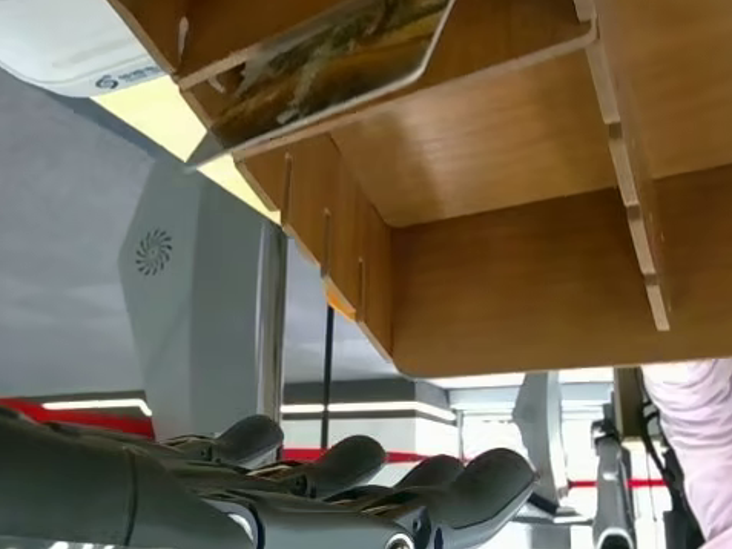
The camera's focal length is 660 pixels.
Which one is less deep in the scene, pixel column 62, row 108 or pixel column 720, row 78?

pixel column 720, row 78

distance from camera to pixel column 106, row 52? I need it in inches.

about 9 inches

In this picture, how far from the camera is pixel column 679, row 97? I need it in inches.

about 8 inches

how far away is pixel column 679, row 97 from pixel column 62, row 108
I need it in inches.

about 70 inches

